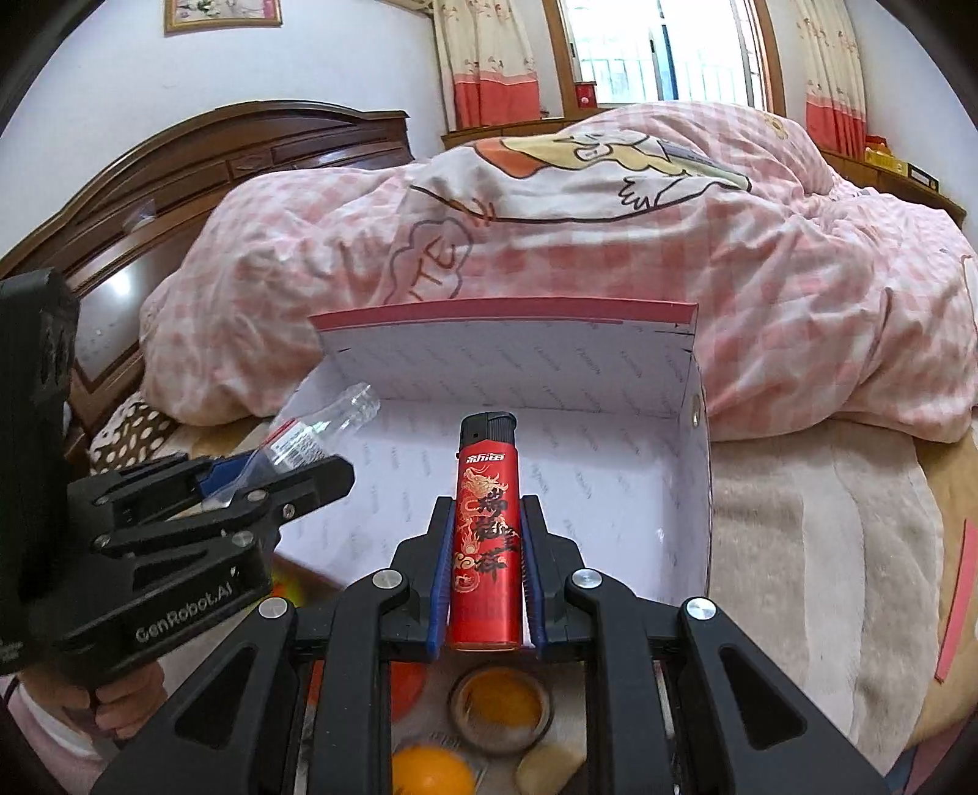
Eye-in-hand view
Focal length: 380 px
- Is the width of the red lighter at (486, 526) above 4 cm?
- No.
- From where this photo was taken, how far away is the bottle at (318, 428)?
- 15.2 cm.
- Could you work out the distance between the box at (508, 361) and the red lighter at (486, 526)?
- 16.0 cm.
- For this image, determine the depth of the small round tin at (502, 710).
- 13.0 cm.
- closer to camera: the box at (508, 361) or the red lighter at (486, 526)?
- The red lighter.
